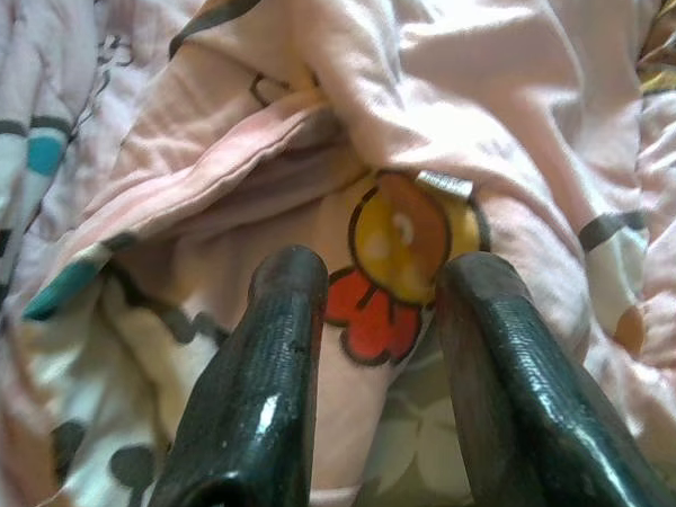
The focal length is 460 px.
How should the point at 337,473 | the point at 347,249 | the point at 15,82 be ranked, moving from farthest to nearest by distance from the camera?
the point at 15,82, the point at 347,249, the point at 337,473

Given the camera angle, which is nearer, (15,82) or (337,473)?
(337,473)

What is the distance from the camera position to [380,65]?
18.9cm

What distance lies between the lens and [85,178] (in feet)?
0.83

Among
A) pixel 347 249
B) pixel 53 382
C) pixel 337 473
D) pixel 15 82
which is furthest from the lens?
pixel 15 82

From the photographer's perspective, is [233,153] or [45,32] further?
[45,32]

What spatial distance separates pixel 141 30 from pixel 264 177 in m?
0.20

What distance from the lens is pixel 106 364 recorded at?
0.18 m

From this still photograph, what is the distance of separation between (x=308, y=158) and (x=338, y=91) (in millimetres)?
44

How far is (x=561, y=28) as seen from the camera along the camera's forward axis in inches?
8.79

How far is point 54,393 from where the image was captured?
6.19 inches

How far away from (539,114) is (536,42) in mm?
37

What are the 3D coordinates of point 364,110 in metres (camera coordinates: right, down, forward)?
(0.010, -0.056, 0.179)

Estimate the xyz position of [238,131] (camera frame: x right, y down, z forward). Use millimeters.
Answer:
(-46, -56, 208)

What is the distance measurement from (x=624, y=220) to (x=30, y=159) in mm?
324

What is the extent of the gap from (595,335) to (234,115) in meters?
0.19

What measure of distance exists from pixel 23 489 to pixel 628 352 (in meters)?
0.28

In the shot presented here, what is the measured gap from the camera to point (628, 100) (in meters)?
0.24

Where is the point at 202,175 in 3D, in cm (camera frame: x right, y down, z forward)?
(-5.7, -3.3, 19.0)

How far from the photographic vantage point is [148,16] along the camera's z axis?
13.17 inches

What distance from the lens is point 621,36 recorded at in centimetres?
24.0

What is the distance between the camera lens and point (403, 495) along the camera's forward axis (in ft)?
0.76

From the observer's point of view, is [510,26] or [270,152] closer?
[270,152]
